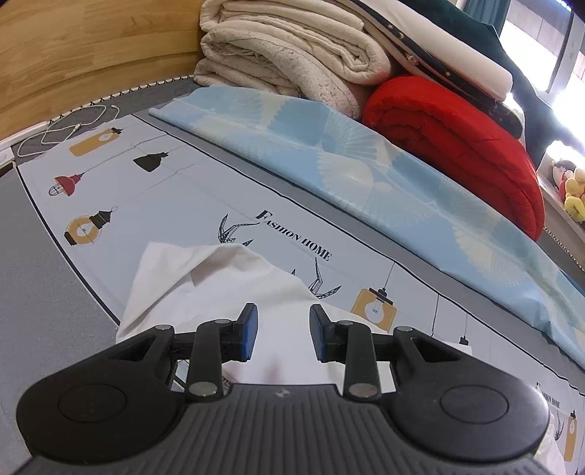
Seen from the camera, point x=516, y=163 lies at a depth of 0.416 meters.
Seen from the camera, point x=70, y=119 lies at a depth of 0.478 meters.
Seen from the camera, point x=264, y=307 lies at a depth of 0.301 meters.
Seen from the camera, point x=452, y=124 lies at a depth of 0.454 meters.
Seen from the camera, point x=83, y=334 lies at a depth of 0.217 meters.
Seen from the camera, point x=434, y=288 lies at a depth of 0.387 meters.
